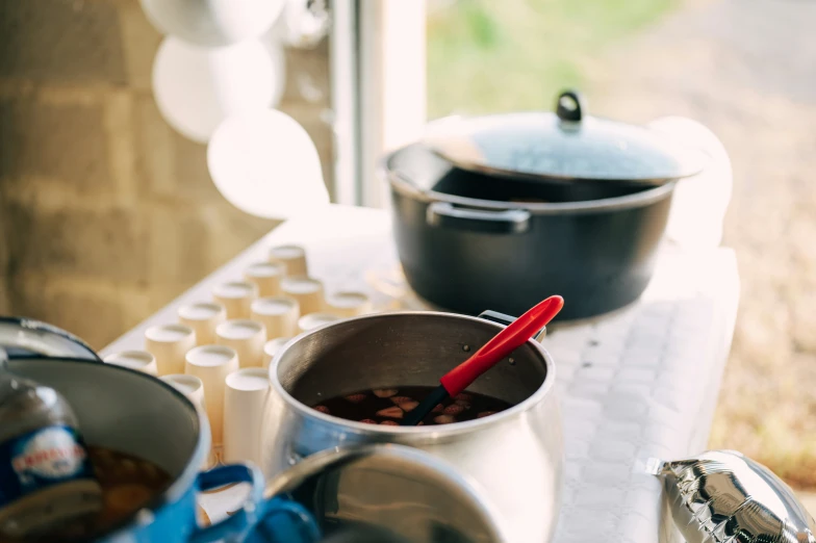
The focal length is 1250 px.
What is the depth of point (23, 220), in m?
2.532
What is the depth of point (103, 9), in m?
2.286
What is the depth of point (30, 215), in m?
2.519
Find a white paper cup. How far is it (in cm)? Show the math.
Position in the image: (245, 414)
Edges: (239, 461), (249, 368)
Apparent span = sqrt((249 - 239)**2 + (461 - 368)**2) = 94 px
Real span ~ 8.9 cm
Distance from the camera = focal length * real span / apparent span = 1250 * 8.9 / 94 = 118.4 cm
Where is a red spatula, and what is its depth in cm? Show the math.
Position in the image: (486, 357)
Edges: (401, 423), (563, 299)
Apparent span = sqrt((563 - 401)**2 + (423 - 299)**2) = 204 px
Real span ~ 17.2 cm
Distance from the camera = focal length * real span / apparent span = 1250 * 17.2 / 204 = 105.4 cm
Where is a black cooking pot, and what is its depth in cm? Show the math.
Position in the image: (533, 210)
Edges: (396, 223), (702, 166)
Apparent span = sqrt((702 - 396)**2 + (223 - 166)**2) = 311 px
Real span ~ 35.1 cm
Distance from the camera = focal length * real span / apparent span = 1250 * 35.1 / 311 = 141.1 cm
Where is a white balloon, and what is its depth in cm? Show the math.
Position in the image: (210, 84)
Edges: (153, 93), (274, 74)
Apparent span = sqrt((274 - 153)**2 + (93 - 74)**2) = 122 px
Real span ~ 18.4 cm
Distance from the camera = focal length * real span / apparent span = 1250 * 18.4 / 122 = 188.5 cm
